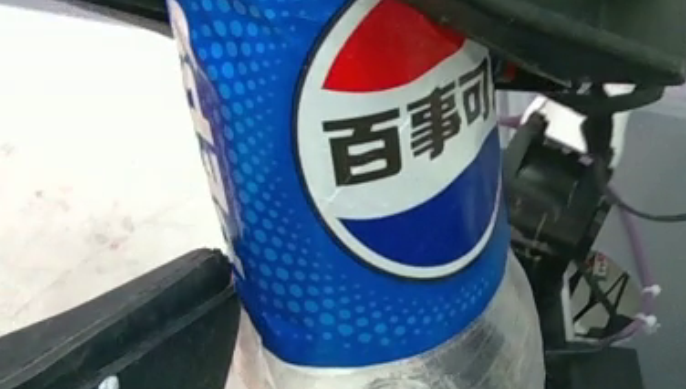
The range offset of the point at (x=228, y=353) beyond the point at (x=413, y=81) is 4 cm.
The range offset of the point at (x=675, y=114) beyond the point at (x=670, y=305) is 19 cm.
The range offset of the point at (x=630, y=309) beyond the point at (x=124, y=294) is 46 cm.
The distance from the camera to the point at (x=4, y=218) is 60 cm.
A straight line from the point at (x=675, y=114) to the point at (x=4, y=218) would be 61 cm long.
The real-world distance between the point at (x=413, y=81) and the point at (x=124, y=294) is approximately 5 cm.
